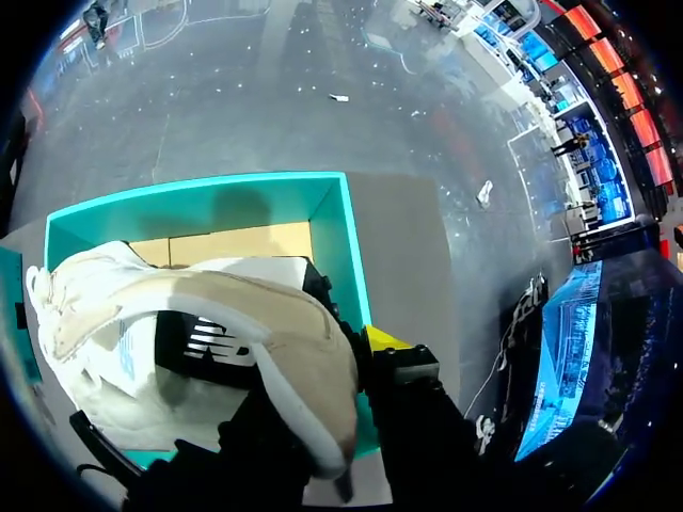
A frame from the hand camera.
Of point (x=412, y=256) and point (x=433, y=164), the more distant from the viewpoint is point (x=433, y=164).
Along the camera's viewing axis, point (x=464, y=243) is 1521 mm out.
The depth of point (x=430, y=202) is 441 mm.
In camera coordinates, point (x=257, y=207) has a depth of 234 mm.
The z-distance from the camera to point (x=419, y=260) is 404 mm.
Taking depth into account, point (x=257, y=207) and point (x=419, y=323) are 331 mm apart.
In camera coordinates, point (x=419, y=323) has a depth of 382 mm.
